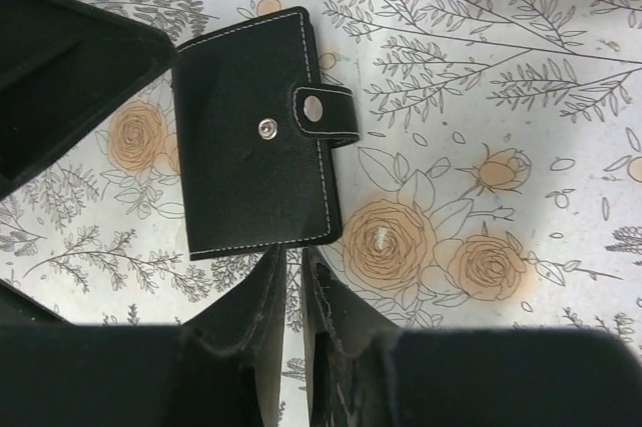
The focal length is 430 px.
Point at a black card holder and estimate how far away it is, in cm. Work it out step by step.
Position in the image: (265, 120)
Edge pixels: (252, 20), (279, 243)
Size in the image = sqrt((279 - 252)**2 + (243 - 20)**2) = 225 px
Real size ~ 10.1 cm
Depth = focal length * real size / size in the image = 430 * 10.1 / 225 = 19.3 cm
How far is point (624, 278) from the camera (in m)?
0.156
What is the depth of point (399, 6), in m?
0.190
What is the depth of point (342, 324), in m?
0.081
